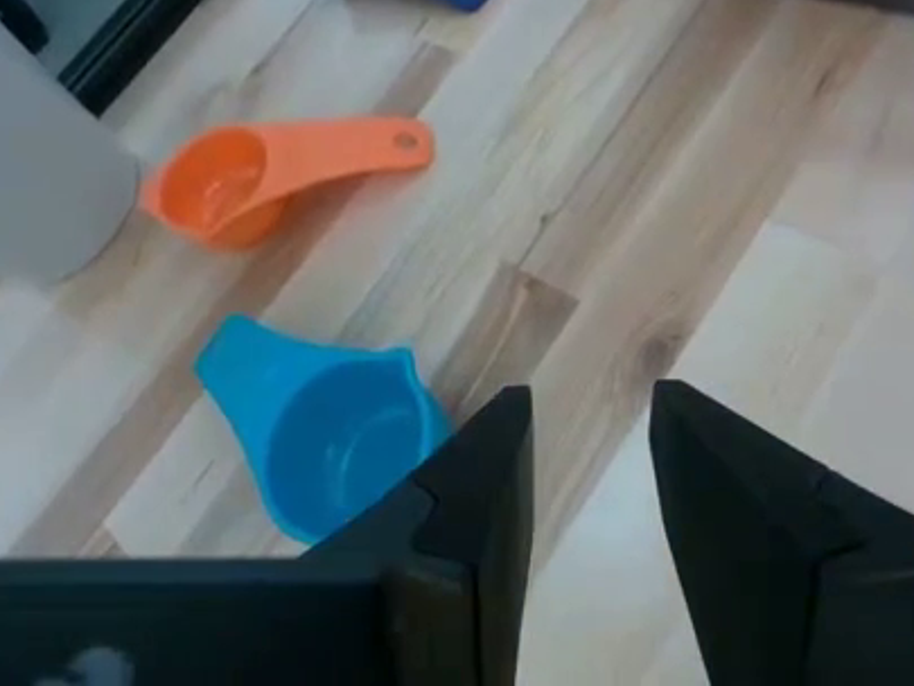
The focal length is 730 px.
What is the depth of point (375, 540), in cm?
6.1
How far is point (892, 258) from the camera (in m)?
0.241
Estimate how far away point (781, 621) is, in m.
0.065
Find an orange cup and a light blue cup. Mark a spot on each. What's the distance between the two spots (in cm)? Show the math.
Orange cup: pixel (222, 188), depth ≈ 36.3 cm
Light blue cup: pixel (330, 411), depth ≈ 27.0 cm
Difference in the image plane ≈ 12.3 cm
Depth difference = 36.3 - 27.0 = 9.3 cm
Straight-line distance = sqrt(difference in the image plane^2 + depth difference^2) = sqrt(12.3^2 + 9.3^2) = 15.4 cm
